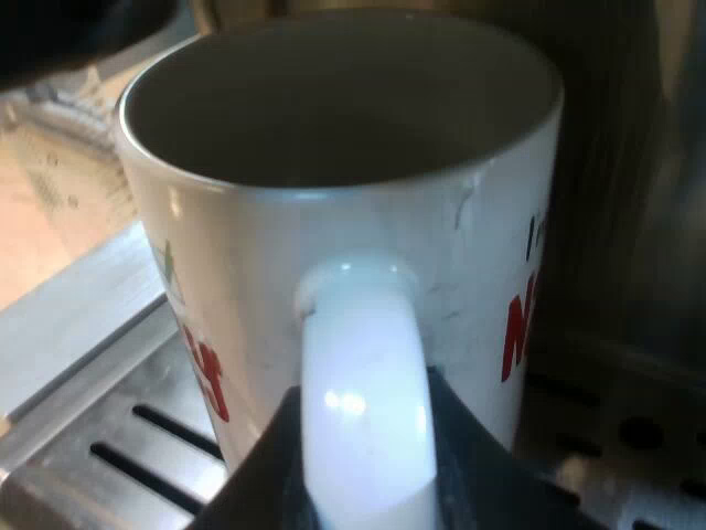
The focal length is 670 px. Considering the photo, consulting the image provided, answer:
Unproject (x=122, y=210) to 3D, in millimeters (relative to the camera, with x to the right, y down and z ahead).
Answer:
(-113, -31, 318)

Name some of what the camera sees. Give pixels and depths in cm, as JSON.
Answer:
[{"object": "mug", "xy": [331, 210], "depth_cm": 9.8}, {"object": "white handle", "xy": [364, 375], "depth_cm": 8.7}]

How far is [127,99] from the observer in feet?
0.43

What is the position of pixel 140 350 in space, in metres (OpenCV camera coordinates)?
(-0.071, 0.023, 0.216)

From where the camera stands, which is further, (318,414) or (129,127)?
(129,127)

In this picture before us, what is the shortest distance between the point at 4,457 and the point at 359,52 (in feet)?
0.47

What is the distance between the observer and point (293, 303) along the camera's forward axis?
0.11 metres

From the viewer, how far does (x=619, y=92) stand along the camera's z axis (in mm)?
142

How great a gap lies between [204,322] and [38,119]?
0.21 meters

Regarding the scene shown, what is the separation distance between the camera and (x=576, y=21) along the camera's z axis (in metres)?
0.14

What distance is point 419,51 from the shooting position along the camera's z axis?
15.4 centimetres

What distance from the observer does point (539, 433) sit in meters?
0.17

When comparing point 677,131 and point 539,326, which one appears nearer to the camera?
point 677,131

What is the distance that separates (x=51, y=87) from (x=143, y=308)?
0.350 ft

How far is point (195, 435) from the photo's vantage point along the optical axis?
0.18 metres

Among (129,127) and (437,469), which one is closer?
(437,469)

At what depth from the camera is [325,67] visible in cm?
16.0

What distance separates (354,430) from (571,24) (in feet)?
0.33
